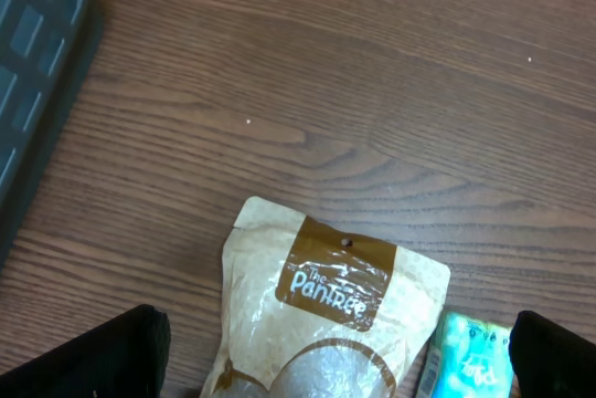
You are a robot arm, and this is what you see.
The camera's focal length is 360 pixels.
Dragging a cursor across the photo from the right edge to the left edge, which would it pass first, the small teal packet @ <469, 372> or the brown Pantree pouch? the small teal packet
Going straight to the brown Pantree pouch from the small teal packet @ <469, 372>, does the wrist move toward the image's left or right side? left
